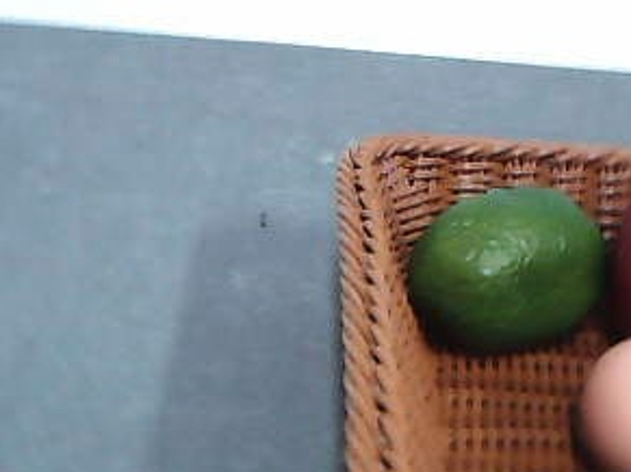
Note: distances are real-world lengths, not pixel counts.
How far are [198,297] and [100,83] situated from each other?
26.3cm

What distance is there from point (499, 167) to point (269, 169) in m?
0.158

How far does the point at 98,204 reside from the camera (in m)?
0.475

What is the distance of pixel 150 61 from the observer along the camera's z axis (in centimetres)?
67.2

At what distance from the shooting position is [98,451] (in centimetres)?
31.8

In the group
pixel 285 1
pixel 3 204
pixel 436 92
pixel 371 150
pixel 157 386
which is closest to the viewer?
pixel 157 386

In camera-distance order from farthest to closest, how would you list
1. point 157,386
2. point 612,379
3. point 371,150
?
point 371,150 > point 157,386 > point 612,379

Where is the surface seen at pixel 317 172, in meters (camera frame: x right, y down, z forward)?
(0.001, -0.033, 0.528)

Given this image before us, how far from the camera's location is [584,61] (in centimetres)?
72.8

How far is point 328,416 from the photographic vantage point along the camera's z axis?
1.117 feet

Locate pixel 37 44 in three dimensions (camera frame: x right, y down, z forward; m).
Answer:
(-0.179, -0.123, 0.682)

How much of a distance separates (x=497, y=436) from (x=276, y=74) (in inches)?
15.73

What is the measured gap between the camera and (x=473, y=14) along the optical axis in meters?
0.713

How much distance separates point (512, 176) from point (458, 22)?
33.8cm

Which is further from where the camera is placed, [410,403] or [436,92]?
[436,92]

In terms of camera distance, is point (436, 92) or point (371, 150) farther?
point (436, 92)

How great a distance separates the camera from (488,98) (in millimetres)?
657

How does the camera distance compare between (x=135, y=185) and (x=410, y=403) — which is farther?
(x=135, y=185)

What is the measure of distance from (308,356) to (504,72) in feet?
1.310

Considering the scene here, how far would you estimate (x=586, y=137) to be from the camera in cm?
60.6

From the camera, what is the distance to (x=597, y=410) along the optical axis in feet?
0.952

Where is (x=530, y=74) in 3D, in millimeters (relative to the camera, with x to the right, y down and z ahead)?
(154, -115, 710)

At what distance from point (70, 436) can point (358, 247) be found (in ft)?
0.367
